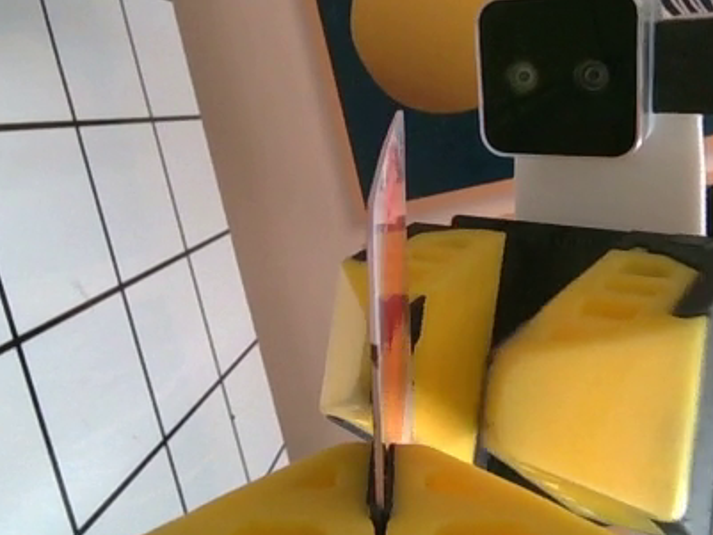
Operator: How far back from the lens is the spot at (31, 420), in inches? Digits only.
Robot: 13.1
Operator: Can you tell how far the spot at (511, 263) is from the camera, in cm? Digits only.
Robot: 18.2
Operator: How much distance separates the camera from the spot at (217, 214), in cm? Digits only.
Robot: 59.8
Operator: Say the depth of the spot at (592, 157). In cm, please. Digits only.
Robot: 17.9
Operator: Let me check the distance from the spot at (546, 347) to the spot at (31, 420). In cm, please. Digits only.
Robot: 29.3
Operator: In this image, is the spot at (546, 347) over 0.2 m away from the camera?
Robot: no
